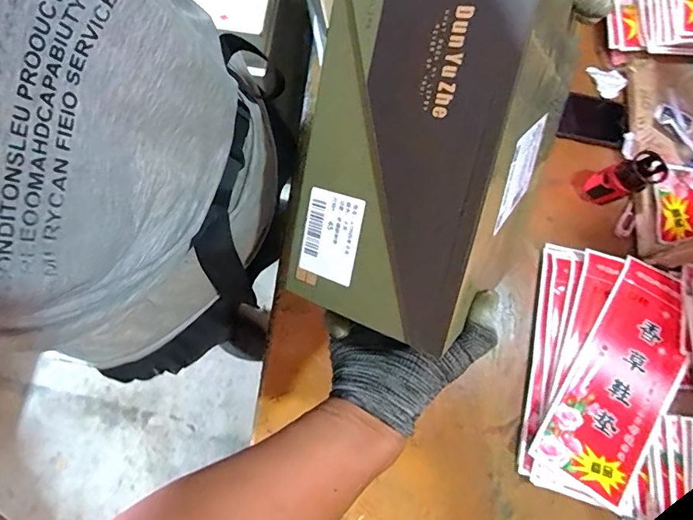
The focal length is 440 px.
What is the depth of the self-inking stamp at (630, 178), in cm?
60.9
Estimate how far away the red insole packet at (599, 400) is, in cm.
56.0
